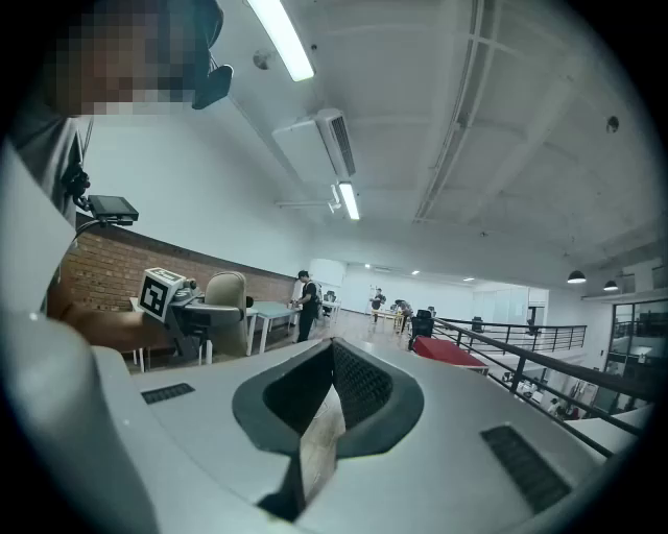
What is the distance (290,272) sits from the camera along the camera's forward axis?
13.176 ft

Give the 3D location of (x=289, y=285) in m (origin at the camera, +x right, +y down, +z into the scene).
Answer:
(-1.253, 0.592, 4.205)

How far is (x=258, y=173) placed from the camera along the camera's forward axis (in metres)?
2.378

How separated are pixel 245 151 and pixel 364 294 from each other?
22.194 ft

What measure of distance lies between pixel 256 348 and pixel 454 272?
4.927 meters

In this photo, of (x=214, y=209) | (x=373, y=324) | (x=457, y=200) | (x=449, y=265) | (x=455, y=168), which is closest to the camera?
(x=214, y=209)

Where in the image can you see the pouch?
[227,295]

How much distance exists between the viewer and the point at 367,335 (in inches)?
191.50

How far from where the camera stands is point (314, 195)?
10.958 ft

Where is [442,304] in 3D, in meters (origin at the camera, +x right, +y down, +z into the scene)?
(4.890, 1.845, 6.264)

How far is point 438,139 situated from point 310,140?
1.668 m

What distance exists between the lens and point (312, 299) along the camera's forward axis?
3.175 meters

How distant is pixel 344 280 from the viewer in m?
7.507

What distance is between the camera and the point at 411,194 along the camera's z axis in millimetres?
2950

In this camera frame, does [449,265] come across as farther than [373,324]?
No

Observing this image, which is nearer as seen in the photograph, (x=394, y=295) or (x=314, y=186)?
(x=314, y=186)

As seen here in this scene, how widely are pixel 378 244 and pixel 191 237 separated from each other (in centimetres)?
402.9

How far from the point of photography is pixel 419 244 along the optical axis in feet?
12.920
